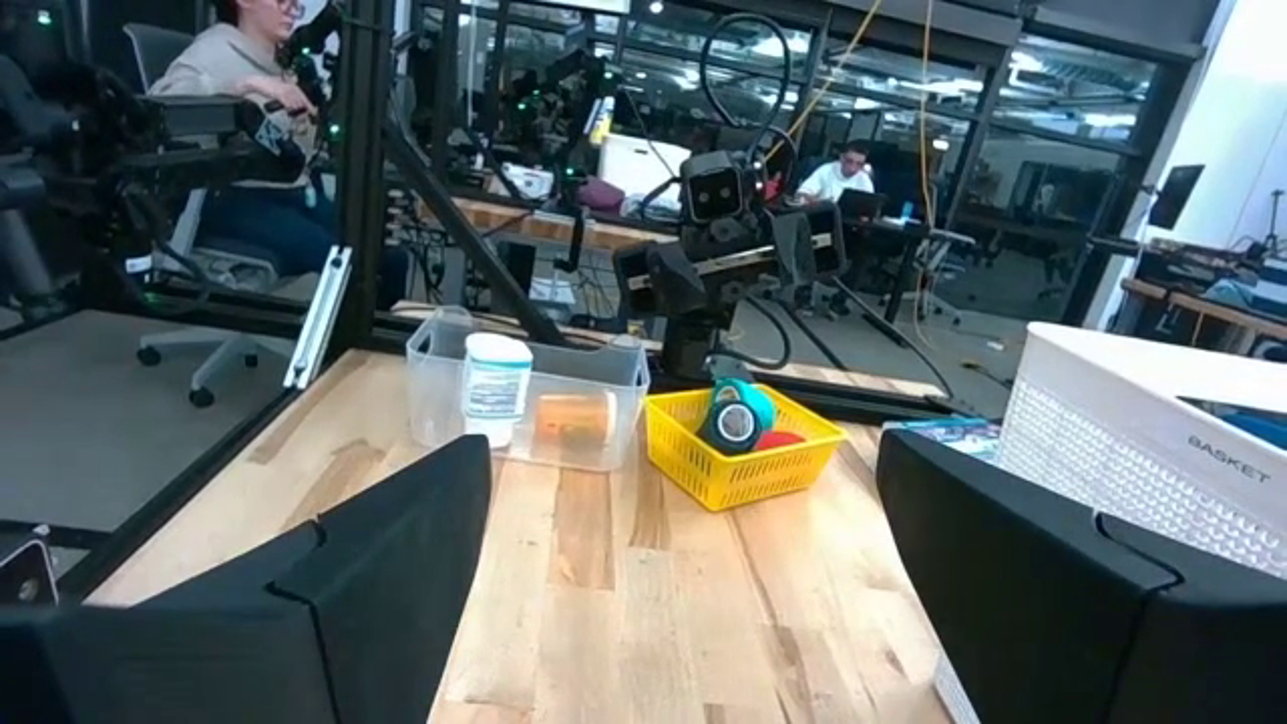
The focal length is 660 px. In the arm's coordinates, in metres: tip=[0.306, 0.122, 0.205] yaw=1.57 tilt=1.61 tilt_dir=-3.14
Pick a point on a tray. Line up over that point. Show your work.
Tray: at (749, 461)
Spot straight below the gripper: below the picture
Gap right in the picture ≈ 0.097 m
Gap up in the picture ≈ 0.353 m
Picture right, in the arm's axes = (cos(yaw), sin(yaw)) = (cos(1.57), sin(1.57)) = (0.001, 1.000)
Picture up, in the arm's axes = (-sin(yaw), cos(yaw)) = (-1.000, 0.001)
Move = gap right · picture right + gap up · picture up = 0.097 · (0.001, 1.000) + 0.353 · (-1.000, 0.001) = (-0.353, 0.097) m
Goal = tip + move = (0.306, 0.122) + (-0.353, 0.097) = (-0.047, 0.219) m
Length of the move = √((-0.353)² + 0.097²) = 0.366 m
Lined up before the move (within 0.02 m)? 0.366 ≥ 0.02, so no
